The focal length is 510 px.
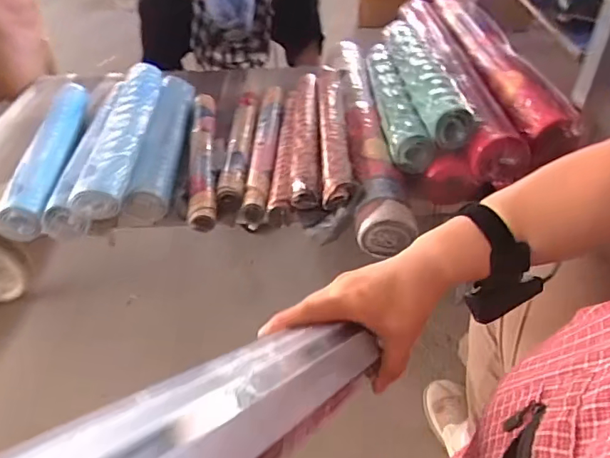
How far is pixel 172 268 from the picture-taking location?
1.236 meters

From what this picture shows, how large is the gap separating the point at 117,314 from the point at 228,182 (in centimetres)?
46.2

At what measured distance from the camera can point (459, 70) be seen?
103.9 cm

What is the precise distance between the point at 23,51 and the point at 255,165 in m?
1.176

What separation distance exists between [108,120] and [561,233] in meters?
0.944

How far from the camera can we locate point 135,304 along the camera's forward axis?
1.202 m

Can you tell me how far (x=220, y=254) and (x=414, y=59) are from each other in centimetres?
62.9

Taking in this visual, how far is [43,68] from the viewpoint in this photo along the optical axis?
5.765 feet

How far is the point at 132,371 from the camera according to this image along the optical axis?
47.75 inches

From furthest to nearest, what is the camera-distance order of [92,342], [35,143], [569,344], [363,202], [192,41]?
[192,41] > [92,342] > [35,143] > [363,202] > [569,344]

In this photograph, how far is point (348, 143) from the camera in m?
0.980

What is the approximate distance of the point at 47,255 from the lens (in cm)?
120.0

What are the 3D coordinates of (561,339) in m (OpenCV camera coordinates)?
(0.171, 0.073, 0.340)

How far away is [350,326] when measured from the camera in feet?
1.473

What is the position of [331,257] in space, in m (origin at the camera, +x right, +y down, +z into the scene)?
(0.069, 0.075, 1.318)

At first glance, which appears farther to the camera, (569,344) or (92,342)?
(92,342)

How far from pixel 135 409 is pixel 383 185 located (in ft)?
2.246

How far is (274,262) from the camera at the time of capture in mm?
1289

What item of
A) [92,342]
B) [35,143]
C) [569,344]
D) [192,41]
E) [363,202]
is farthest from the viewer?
[192,41]

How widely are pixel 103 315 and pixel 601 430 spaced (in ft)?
3.661

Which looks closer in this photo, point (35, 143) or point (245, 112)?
point (35, 143)

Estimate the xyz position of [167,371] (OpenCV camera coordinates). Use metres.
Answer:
(-0.328, 0.340, 1.220)

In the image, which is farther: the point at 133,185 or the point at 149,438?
the point at 133,185
